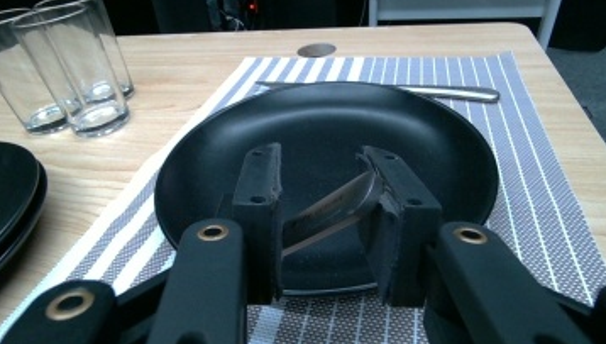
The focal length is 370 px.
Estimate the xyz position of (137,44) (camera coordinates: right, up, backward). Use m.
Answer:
(-0.264, 0.203, -0.573)

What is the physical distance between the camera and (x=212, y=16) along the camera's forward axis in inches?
66.82

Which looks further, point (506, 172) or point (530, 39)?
point (530, 39)

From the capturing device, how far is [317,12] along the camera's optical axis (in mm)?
1700

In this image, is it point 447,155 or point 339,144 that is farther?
point 339,144

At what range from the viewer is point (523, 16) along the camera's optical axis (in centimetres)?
160.5

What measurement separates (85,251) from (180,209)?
0.232 ft

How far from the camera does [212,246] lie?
0.066m

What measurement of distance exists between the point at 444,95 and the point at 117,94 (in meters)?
0.310

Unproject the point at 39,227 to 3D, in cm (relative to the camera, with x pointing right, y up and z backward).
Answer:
(-18.8, -4.0, -25.5)

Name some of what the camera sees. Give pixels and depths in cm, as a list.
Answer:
- black plate (322, 121): 30.6 cm
- knife (449, 92): 33.2 cm

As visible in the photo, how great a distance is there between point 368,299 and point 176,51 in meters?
0.465

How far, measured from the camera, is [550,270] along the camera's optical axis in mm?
191

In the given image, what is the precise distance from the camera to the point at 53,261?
22.8 centimetres

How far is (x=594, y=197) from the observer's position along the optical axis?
22.7 centimetres

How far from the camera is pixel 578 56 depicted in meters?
1.796

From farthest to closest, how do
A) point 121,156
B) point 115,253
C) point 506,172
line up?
point 121,156 → point 506,172 → point 115,253

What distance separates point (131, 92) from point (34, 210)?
22.9 centimetres
